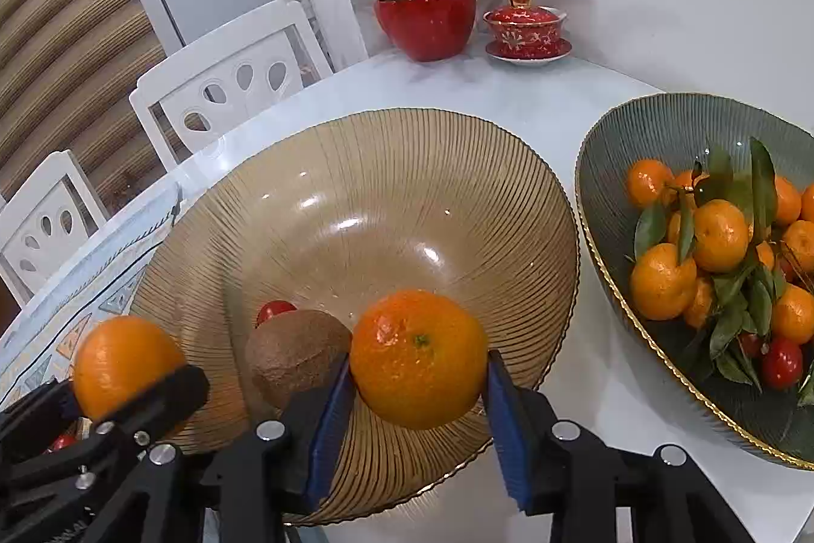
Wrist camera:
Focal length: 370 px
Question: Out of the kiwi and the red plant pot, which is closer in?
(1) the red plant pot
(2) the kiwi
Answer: (2)

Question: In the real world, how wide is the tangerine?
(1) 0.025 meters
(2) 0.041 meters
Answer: (2)

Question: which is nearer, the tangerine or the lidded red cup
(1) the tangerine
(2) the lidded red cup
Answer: (1)

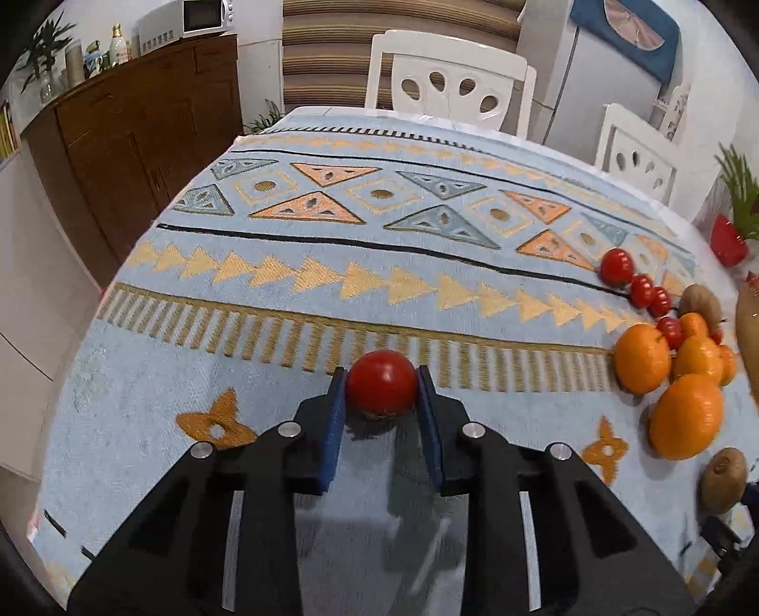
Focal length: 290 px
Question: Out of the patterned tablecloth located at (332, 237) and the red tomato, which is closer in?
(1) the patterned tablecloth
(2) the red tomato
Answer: (2)

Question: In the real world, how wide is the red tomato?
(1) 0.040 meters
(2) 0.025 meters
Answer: (2)

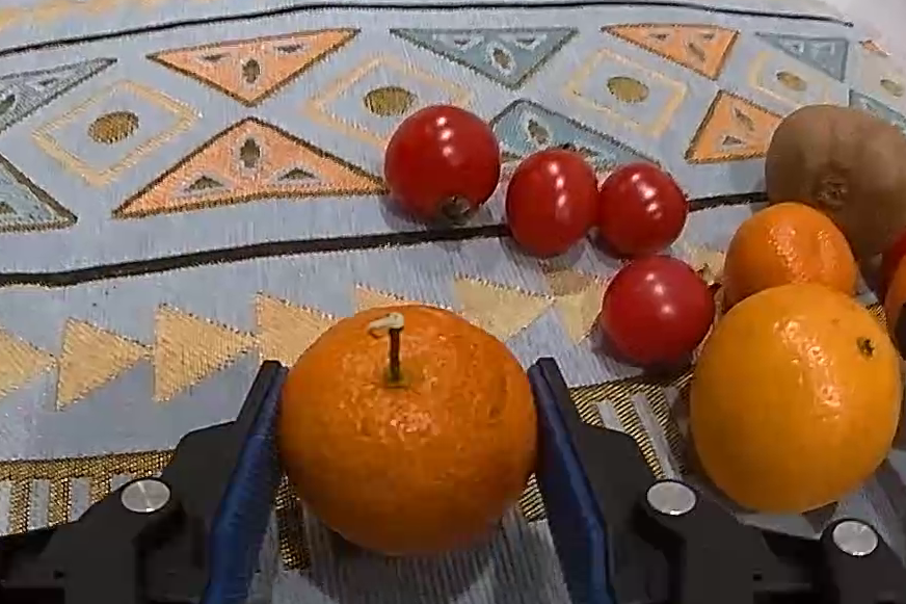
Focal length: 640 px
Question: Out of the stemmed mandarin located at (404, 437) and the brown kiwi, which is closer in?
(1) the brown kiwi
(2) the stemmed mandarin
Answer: (2)

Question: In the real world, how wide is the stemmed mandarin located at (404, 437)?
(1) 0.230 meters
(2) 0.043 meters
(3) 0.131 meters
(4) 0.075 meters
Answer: (2)

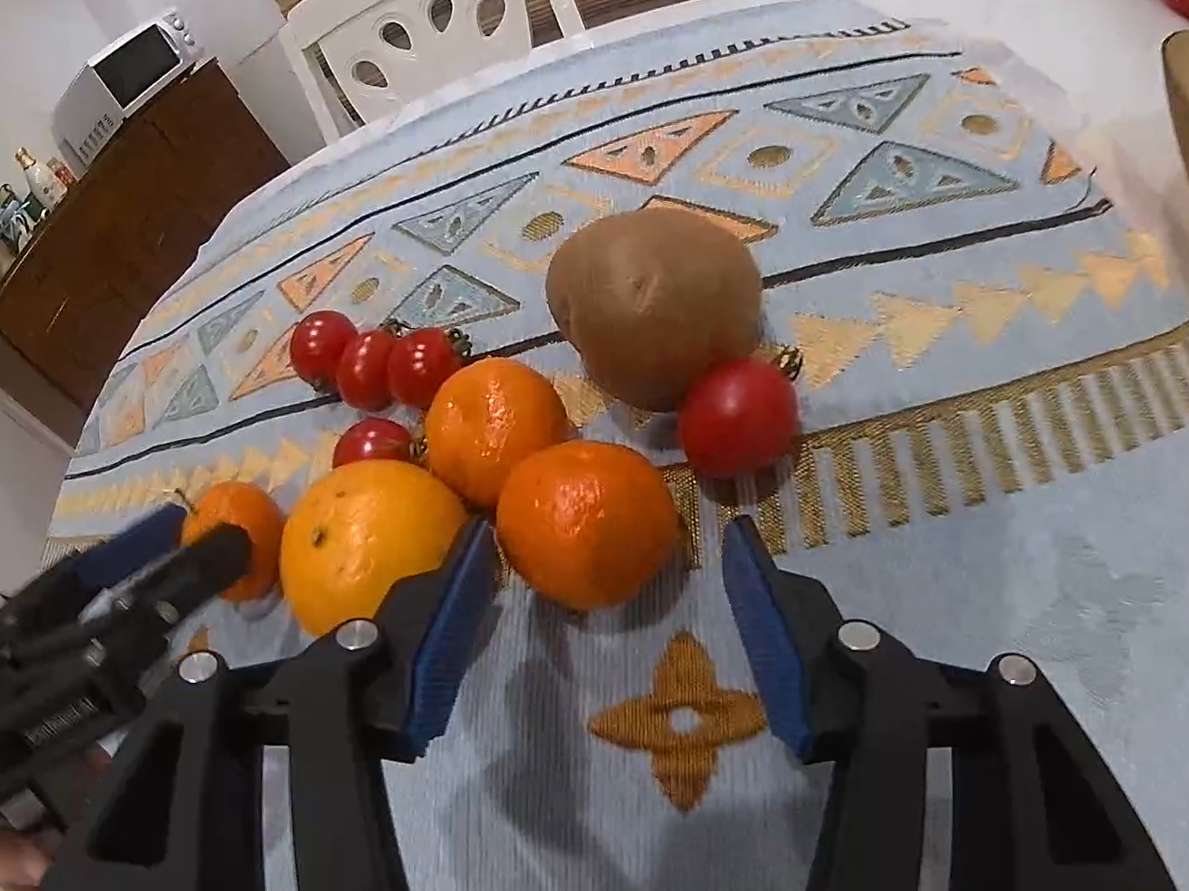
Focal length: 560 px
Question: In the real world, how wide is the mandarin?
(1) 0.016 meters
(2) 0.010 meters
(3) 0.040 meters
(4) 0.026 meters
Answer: (3)

